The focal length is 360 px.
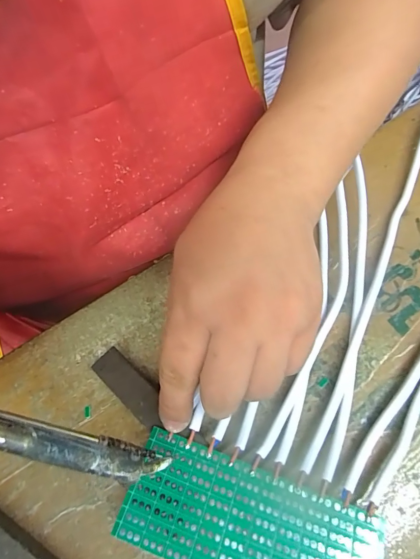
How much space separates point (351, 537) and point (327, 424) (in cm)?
5.7

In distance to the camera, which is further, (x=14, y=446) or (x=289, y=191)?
(x=289, y=191)

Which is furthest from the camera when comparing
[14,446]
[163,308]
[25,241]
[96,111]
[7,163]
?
[163,308]

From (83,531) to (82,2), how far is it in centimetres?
26.9

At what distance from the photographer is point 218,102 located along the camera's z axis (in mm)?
229

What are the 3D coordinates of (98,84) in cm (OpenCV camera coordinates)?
(-5.3, -9.2, 17.2)

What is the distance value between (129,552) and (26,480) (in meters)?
0.076

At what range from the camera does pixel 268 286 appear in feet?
0.543

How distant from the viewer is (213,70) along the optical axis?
21.2 cm

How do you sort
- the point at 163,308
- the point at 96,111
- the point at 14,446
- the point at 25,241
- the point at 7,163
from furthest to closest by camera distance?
1. the point at 163,308
2. the point at 25,241
3. the point at 7,163
4. the point at 96,111
5. the point at 14,446

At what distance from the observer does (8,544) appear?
193mm

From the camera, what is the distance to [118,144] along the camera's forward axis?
19.3 cm

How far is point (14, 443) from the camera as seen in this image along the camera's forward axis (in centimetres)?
15.4

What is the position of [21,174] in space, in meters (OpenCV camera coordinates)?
(-0.107, -0.060, 0.206)

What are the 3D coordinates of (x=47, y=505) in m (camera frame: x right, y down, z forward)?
(-0.097, 0.136, 0.214)

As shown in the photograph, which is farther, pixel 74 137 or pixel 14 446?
pixel 74 137

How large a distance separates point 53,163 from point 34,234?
0.169 feet

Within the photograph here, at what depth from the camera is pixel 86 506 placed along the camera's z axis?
21.3cm

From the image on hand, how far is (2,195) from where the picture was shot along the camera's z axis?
21.2 cm

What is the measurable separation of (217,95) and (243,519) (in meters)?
0.244

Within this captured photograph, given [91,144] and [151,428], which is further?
[151,428]

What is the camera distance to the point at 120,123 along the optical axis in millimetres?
187

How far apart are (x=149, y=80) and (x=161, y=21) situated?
0.085 ft
